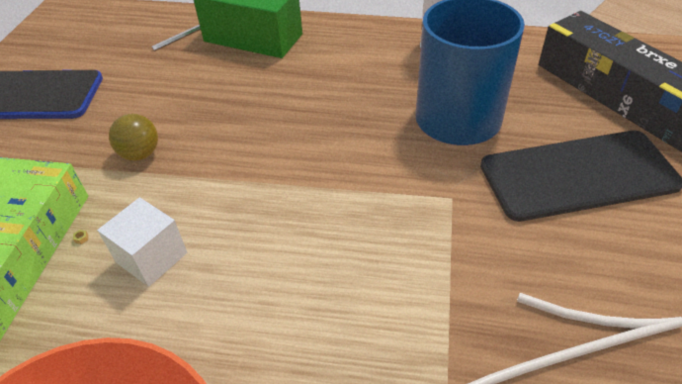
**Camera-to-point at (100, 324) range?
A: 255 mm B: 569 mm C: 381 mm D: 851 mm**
C

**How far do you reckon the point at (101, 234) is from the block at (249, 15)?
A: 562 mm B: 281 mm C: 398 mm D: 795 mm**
B

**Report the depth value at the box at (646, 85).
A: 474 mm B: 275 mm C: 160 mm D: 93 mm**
A

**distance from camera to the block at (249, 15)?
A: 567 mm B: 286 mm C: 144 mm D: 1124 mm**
A

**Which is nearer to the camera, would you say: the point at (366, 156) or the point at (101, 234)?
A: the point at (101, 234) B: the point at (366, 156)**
A

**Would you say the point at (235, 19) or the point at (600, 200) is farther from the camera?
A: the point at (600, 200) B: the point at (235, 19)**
B

